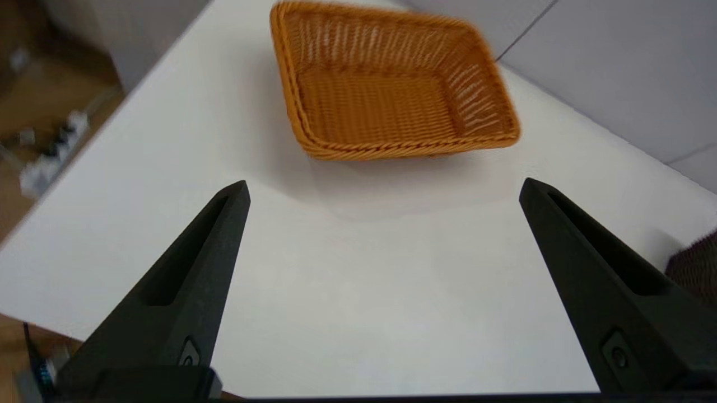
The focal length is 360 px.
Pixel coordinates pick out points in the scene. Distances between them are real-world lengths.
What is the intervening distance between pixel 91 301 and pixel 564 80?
73.9cm

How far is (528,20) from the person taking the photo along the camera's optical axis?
55.9cm

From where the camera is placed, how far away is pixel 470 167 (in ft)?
1.711

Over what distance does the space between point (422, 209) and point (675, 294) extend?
0.392 metres

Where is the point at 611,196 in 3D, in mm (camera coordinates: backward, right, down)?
(-618, 428, -18)

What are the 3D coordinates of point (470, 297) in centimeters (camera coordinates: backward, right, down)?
(-44.8, 13.3, 11.3)

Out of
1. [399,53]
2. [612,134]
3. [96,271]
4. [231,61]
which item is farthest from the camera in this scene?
[612,134]

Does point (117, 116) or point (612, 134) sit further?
point (612, 134)

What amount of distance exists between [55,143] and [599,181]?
52.01 inches

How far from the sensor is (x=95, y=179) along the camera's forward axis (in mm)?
342

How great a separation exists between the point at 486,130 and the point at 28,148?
46.14 inches

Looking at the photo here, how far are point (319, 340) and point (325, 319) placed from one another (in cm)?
2.2

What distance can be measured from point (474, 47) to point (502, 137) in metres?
0.150

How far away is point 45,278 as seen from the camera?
304 millimetres

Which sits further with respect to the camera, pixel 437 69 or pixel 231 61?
pixel 437 69

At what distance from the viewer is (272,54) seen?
18.25 inches

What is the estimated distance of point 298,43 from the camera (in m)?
0.430

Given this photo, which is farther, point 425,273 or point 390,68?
point 390,68

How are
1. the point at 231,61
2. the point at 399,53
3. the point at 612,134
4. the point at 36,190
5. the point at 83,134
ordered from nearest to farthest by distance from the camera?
the point at 231,61 < the point at 399,53 < the point at 612,134 < the point at 36,190 < the point at 83,134

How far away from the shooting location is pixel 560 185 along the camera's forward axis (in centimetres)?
57.9

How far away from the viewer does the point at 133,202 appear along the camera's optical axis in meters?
0.348

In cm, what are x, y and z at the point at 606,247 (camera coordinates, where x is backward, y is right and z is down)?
(-9.0, 6.1, 1.0)

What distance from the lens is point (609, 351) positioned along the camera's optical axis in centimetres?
8.1
